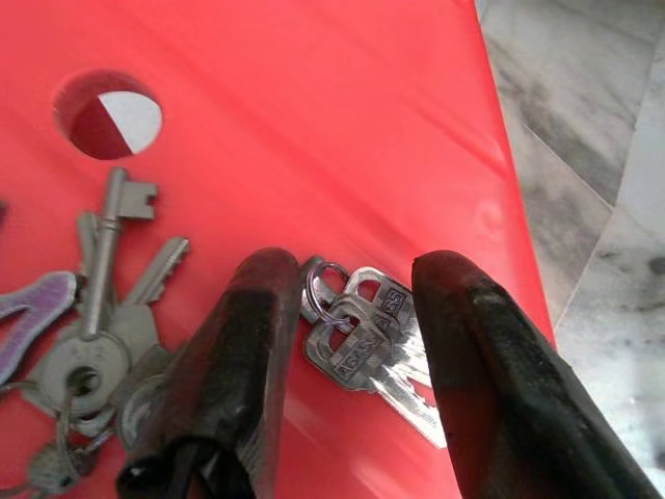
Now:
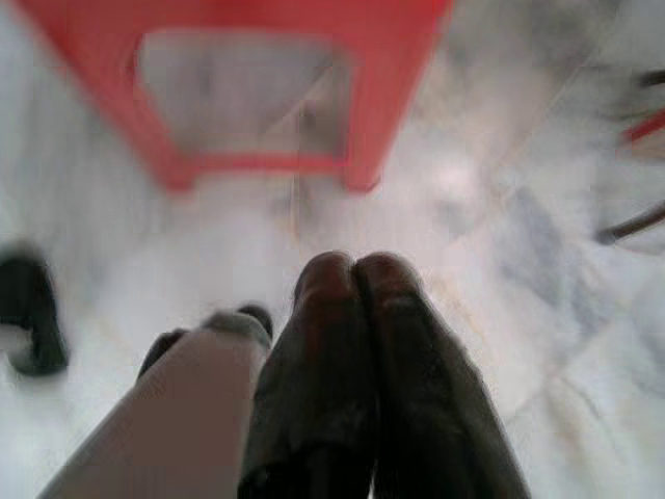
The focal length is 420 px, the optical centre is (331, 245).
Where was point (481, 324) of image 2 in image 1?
out of view
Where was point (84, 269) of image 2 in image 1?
out of view
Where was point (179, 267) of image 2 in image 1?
out of view
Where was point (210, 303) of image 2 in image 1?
out of view
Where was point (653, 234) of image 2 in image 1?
out of view
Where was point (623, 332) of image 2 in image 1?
out of view
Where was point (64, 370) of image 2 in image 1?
out of view
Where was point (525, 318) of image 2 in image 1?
out of view
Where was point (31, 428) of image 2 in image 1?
out of view
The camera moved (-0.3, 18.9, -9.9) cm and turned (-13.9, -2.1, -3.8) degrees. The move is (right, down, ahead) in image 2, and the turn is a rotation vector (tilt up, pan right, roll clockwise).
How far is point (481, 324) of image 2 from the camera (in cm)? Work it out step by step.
Same point in image 1: out of view, so can't triangulate
Depth by eye ≈ 65.5 cm
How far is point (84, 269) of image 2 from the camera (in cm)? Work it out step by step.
Same point in image 1: out of view, so can't triangulate
Depth by eye ≈ 60.0 cm
